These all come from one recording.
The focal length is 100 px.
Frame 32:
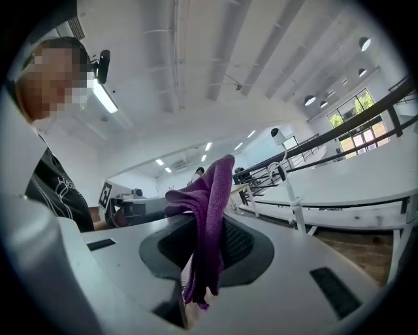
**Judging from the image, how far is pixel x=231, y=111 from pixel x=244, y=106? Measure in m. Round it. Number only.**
0.8

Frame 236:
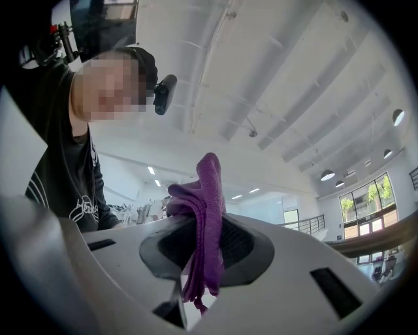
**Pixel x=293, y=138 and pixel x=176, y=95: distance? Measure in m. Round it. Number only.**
4.2

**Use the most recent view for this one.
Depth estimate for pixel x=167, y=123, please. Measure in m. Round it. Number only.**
2.8

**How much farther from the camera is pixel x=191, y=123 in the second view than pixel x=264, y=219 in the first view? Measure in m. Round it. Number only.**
1.0

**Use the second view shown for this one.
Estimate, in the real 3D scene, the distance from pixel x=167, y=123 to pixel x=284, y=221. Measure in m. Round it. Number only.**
7.0

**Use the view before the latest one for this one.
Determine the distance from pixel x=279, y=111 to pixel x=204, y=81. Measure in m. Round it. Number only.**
4.2

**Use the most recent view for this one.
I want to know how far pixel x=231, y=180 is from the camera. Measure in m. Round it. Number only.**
2.9

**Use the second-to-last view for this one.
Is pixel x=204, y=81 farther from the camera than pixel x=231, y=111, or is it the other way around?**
pixel x=231, y=111

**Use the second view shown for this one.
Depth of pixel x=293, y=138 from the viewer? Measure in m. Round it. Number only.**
3.0

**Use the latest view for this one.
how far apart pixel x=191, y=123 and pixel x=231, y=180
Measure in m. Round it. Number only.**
2.0

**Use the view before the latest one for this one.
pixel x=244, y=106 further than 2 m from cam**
yes

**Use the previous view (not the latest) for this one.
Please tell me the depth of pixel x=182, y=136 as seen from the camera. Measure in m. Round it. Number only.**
2.8

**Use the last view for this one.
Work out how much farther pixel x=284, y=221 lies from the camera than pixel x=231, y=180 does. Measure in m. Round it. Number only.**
1.2

